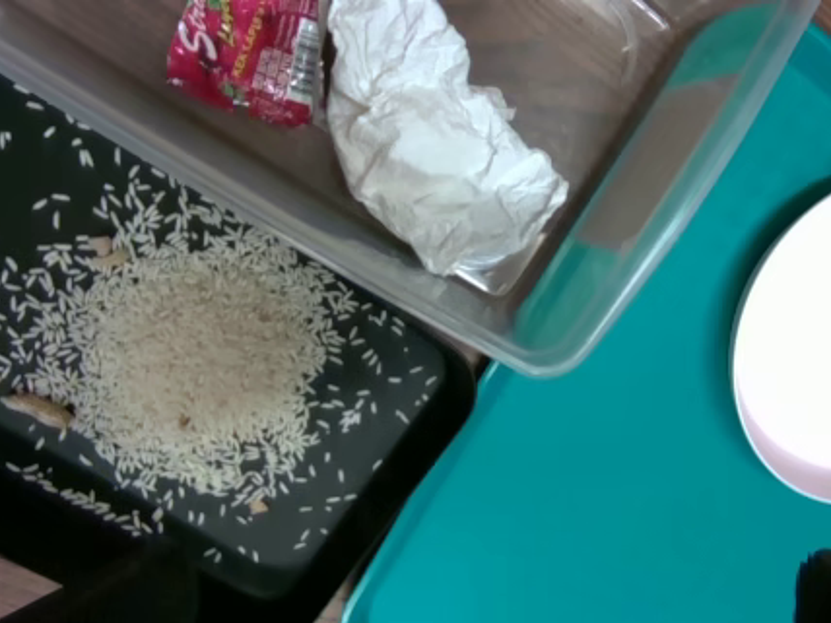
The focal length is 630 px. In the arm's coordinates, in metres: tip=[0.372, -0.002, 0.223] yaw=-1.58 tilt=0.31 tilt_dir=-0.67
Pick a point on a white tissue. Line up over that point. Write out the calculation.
White tissue: pixel (465, 191)
Where the gripper would land: (410, 322)
Error right in the image ~ 0.020 m
Error up in the image ~ 0.062 m
Image right, in the arm's axes = (cos(yaw), sin(yaw)) = (cos(-1.58), sin(-1.58)) = (-0.009, -1.000)
Image up, in the arm's axes = (-sin(yaw), cos(yaw)) = (1.000, -0.009)
Move = error right * image right + error up * image up = 0.020 * (-0.009, -1.000) + 0.062 * (1.000, -0.009) = (0.062, -0.021) m
Target = tip + move = (0.372, -0.002) + (0.062, -0.021) = (0.434, -0.023) m
Distance to move = sqrt(0.062**2 + (-0.021)**2) = 0.065 m
Lined up already (within 0.02 m)? 0.065 >= 0.02, so no
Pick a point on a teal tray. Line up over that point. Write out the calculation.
Teal tray: pixel (581, 573)
Where the gripper would land: (410, 322)
Error right in the image ~ 0.095 m
Error up in the image ~ -0.150 m
Image right, in the arm's axes = (cos(yaw), sin(yaw)) = (cos(-1.58), sin(-1.58)) = (-0.009, -1.000)
Image up, in the arm's axes = (-sin(yaw), cos(yaw)) = (1.000, -0.009)
Move = error right * image right + error up * image up = 0.095 * (-0.009, -1.000) + (-0.150) * (1.000, -0.009) = (-0.151, -0.094) m
Target = tip + move = (0.372, -0.002) + (-0.151, -0.094) = (0.221, -0.096) m
Distance to move = sqrt((-0.151)**2 + (-0.094)**2) = 0.178 m
Lined up already (within 0.02 m)? 0.178 >= 0.02, so no
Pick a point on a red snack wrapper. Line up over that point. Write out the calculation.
Red snack wrapper: pixel (245, 49)
Where the gripper would land: (410, 322)
Error right in the image ~ -0.066 m
Error up in the image ~ 0.118 m
Image right, in the arm's axes = (cos(yaw), sin(yaw)) = (cos(-1.58), sin(-1.58)) = (-0.009, -1.000)
Image up, in the arm's axes = (-sin(yaw), cos(yaw)) = (1.000, -0.009)
Move = error right * image right + error up * image up = -0.066 * (-0.009, -1.000) + 0.118 * (1.000, -0.009) = (0.119, 0.065) m
Target = tip + move = (0.372, -0.002) + (0.119, 0.065) = (0.491, 0.063) m
Distance to move = sqrt(0.119**2 + 0.065**2) = 0.136 m
Lined up already (within 0.02 m)? 0.136 >= 0.02, so no
